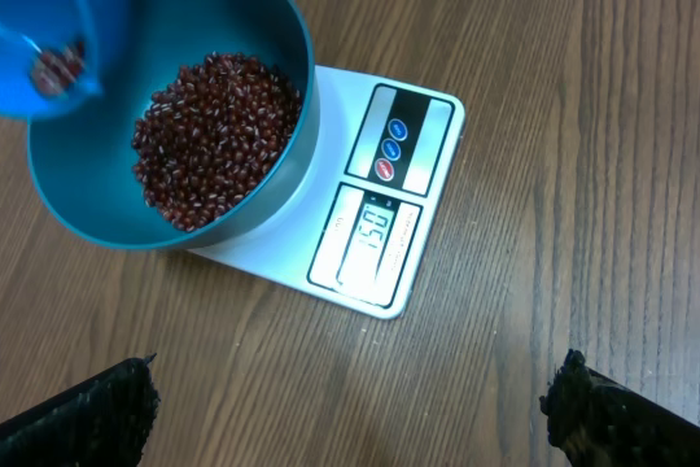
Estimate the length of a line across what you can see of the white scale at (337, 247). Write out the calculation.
Real size ≈ 15.0 cm
Edge pixels: (296, 289), (367, 76)
Size in the image = √((367 − 296)² + (289 − 76)²) = 225 px
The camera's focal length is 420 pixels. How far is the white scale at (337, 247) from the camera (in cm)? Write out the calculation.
Depth = focal length × real size ÷ size in the image = 420 × 15.0 ÷ 225 = 28.0 cm
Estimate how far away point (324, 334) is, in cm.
27.4
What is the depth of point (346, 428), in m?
0.256
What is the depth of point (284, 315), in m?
0.282
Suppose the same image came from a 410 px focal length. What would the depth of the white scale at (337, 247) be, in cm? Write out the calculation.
Depth = focal length × real size ÷ size in the image = 410 × 15.0 ÷ 225 = 27.3 cm
